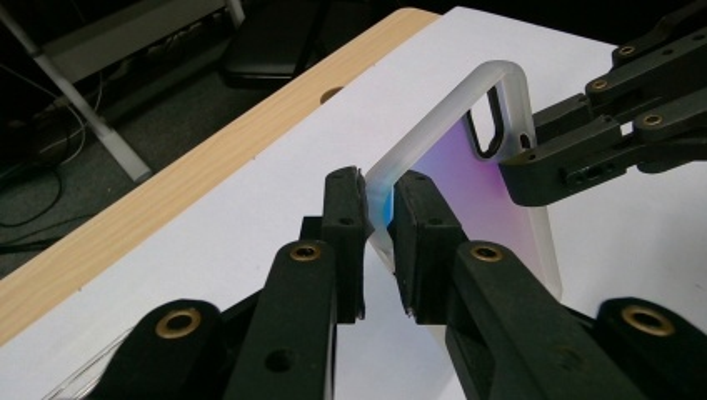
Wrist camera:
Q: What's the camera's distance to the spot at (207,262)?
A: roughly 319 millimeters
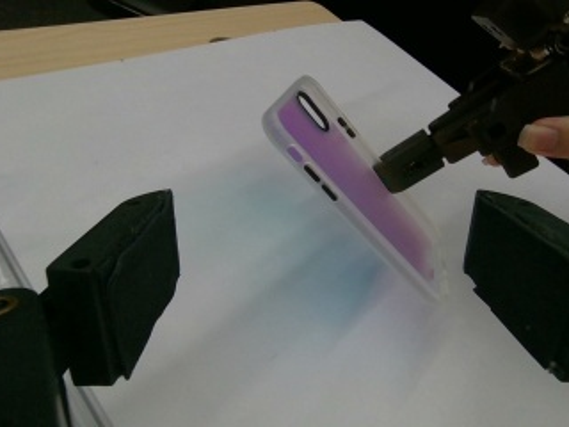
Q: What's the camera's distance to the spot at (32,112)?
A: roughly 302 millimeters
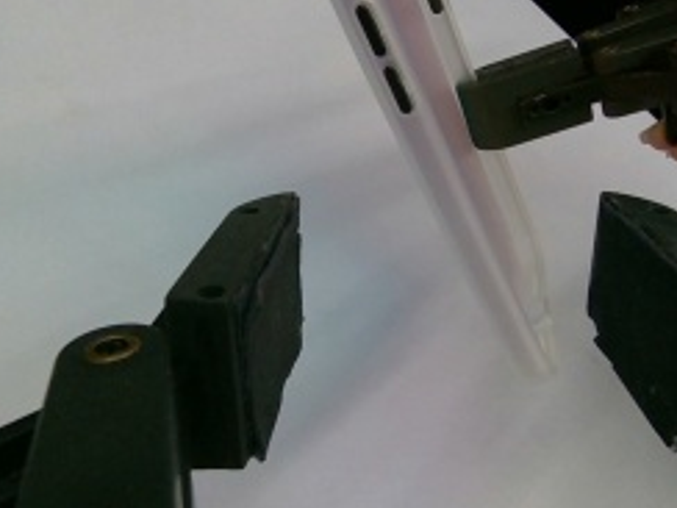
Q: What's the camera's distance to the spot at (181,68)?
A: roughly 310 millimeters
